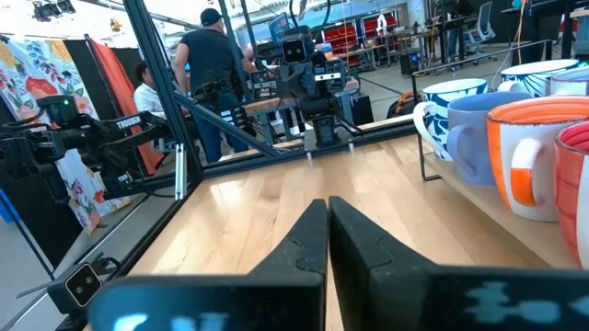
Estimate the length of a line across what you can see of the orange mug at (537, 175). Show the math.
Actual size ~ 12.1 cm
Endpoints: (537, 98), (537, 220)
Apparent size = 220 - 98 = 122 px
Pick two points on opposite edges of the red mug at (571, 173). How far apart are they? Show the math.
Actual size ~ 9.3 cm
Endpoints: (571, 126), (571, 249)
Apparent size = 249 - 126 = 123 px
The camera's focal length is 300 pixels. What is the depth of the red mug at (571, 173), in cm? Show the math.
Distance = focal length * actual size / apparent size = 300 * 9.3 / 123 = 22.7 cm
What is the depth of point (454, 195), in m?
0.45
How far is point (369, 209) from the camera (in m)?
0.47
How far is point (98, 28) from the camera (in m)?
3.44
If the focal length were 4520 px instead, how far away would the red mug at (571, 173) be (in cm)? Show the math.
Distance = focal length * actual size / apparent size = 4520 * 9.3 / 123 = 341.8 cm
